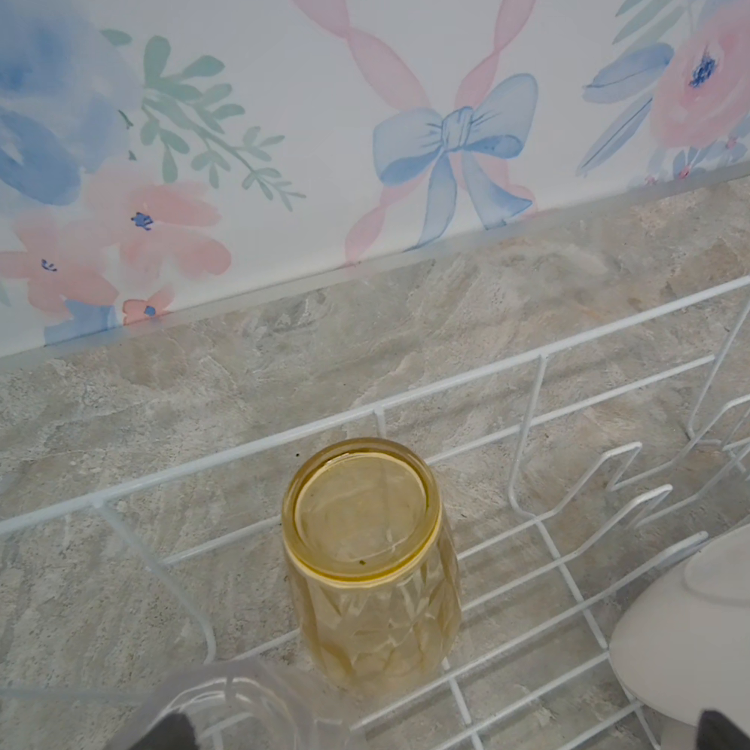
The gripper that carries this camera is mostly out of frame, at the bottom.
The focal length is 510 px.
Input: How much more forward travel do the fingers need to be level with the yellow tumbler located at <370, 564> (metres)?
Output: 0.086
Input: What direction, left or right, puts the gripper in line with the yellow tumbler located at <370, 564>?
Output: left
